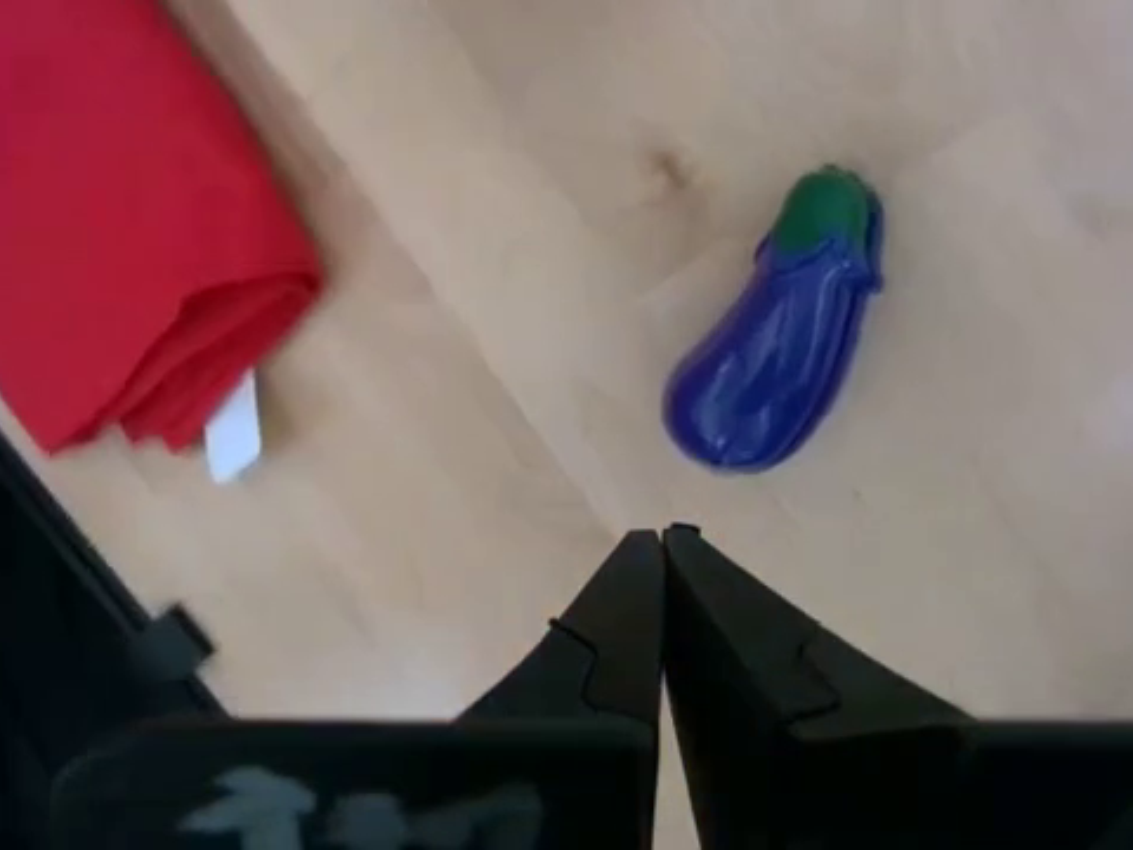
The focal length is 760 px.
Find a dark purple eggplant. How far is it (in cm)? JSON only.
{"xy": [780, 355], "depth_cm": 16.5}
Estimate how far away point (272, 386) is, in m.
0.24
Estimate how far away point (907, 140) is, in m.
0.17
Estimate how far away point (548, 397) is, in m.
0.21
